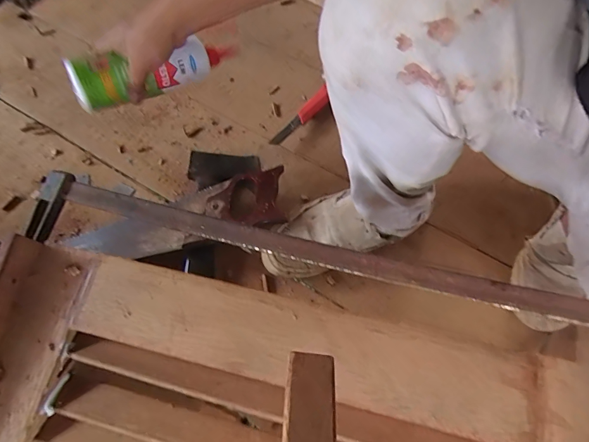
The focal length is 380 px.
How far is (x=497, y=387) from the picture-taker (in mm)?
285

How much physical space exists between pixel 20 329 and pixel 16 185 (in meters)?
0.394

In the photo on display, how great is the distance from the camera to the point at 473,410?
0.923ft

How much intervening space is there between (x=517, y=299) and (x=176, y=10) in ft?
1.558

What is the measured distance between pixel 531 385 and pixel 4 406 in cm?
42.6

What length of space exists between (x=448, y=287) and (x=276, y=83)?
0.554 m

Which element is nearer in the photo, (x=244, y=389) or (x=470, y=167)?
(x=244, y=389)

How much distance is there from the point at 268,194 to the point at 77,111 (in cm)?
41.9

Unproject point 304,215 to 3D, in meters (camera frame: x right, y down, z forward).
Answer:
(0.015, -0.008, 0.584)

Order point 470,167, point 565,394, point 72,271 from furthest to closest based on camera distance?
point 470,167, point 72,271, point 565,394

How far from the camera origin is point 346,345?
307 millimetres

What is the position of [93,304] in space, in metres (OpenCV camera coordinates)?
(-0.180, 0.075, 0.339)

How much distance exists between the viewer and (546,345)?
53.1cm

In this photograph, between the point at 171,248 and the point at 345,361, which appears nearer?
the point at 345,361

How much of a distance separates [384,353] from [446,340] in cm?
4.9

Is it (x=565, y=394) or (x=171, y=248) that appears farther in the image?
(x=171, y=248)

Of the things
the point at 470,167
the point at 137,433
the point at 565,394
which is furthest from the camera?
the point at 470,167

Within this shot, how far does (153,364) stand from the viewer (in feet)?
1.061

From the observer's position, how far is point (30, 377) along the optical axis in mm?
325

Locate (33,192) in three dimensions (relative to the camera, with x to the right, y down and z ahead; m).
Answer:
(-0.430, -0.046, 0.624)

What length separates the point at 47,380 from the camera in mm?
324

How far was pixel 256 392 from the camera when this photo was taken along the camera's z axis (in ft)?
1.036

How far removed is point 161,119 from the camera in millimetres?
693
